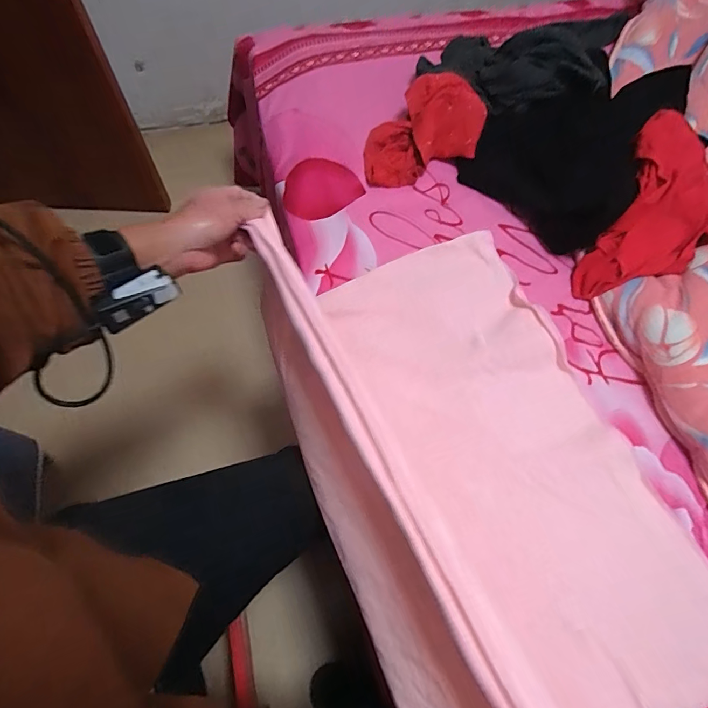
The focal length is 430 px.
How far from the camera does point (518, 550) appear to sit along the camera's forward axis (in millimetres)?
498

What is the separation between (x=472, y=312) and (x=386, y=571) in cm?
36.3

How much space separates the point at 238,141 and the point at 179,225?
3.083ft

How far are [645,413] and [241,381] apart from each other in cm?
87.8

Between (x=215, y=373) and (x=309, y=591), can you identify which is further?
(x=215, y=373)

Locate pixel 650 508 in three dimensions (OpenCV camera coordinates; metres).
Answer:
(0.364, 0.190, 0.527)

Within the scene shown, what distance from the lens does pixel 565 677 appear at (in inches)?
17.59

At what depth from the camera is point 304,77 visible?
2.802 ft

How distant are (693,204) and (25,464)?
1204mm

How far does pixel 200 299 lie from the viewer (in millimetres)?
1016

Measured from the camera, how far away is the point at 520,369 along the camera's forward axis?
1.926 ft

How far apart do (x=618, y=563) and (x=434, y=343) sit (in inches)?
13.42

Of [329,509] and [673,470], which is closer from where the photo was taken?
[329,509]

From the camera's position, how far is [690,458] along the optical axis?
56.4 cm

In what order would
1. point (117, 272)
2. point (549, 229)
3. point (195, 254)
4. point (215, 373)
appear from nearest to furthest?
point (117, 272), point (195, 254), point (549, 229), point (215, 373)

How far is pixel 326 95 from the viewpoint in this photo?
815 millimetres

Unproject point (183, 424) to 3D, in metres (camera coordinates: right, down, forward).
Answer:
(-0.442, 0.182, 1.112)

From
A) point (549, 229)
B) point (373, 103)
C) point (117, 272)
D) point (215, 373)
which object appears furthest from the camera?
point (215, 373)

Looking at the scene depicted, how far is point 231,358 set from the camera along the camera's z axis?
43.32 inches

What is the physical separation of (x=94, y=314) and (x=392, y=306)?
1.282 feet

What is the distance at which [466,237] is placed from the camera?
2.181ft

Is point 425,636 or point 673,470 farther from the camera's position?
point 673,470

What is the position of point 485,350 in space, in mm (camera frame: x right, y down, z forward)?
(183, -5, 597)
